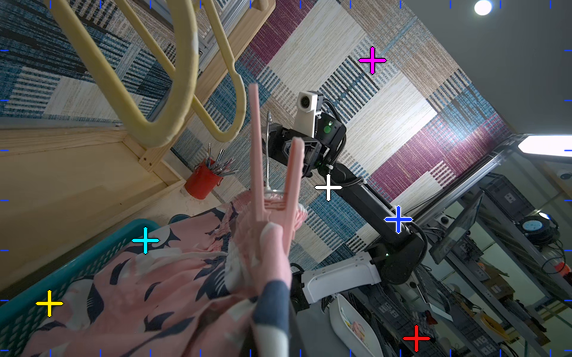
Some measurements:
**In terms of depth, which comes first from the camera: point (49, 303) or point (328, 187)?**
Point (49, 303)

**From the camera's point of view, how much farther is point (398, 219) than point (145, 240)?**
Approximately 8.3 inches

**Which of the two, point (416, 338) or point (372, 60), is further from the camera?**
Point (372, 60)

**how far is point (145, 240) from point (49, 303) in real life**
Approximately 3.9 inches

